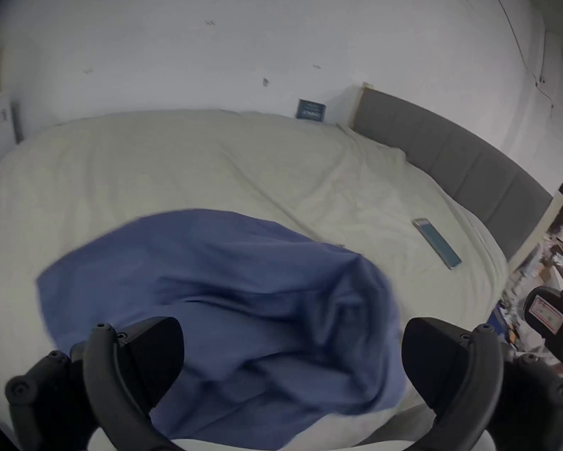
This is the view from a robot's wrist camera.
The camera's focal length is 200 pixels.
- Depth-wise, how much farther is the point at (267, 96) than the point at (193, 67) in centimetres?
- Roughly 23.1 cm
- What's the camera depth reading for the point at (234, 103) in centimetres?
- Roughly 93.3 cm
- So how much further back is the point at (381, 92) than the point at (170, 147), then in centimetres?
- Roughly 40.2 cm
- Estimate how far the point at (384, 83) lies from the point at (267, 96) in the physical scene. (in centimetres)
- Roughly 83.7 cm
- Would you say the point at (289, 111) lies more than 60 cm from where the camera is?
- Yes
